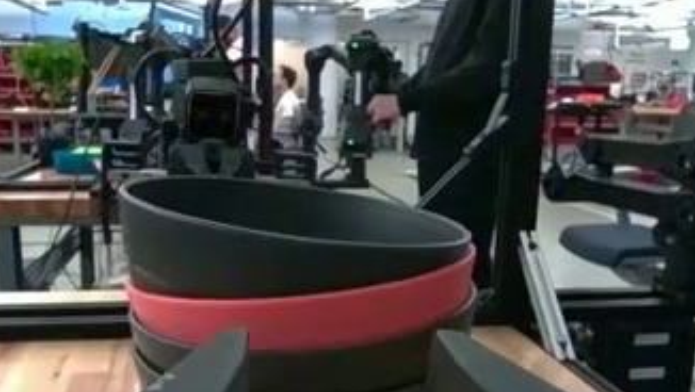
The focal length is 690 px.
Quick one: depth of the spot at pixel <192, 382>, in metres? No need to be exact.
About 0.08 metres.
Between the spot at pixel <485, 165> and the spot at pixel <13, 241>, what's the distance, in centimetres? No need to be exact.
About 145 centimetres.
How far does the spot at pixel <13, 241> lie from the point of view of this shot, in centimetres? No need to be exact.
About 179 centimetres.
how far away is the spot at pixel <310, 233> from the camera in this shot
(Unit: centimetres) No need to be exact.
About 35 centimetres.
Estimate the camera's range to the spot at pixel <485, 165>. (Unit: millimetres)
About 821 millimetres.
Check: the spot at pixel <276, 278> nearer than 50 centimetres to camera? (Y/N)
Y.
